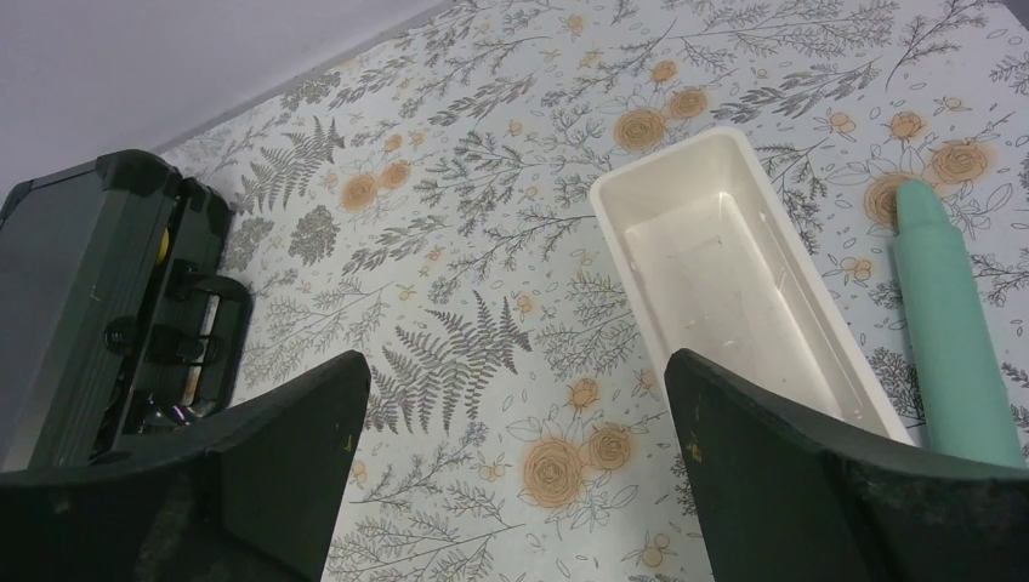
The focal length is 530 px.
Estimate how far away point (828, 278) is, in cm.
32.5
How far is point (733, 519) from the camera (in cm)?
10.4
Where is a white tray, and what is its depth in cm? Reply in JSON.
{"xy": [731, 300], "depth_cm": 33.7}
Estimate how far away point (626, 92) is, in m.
0.42
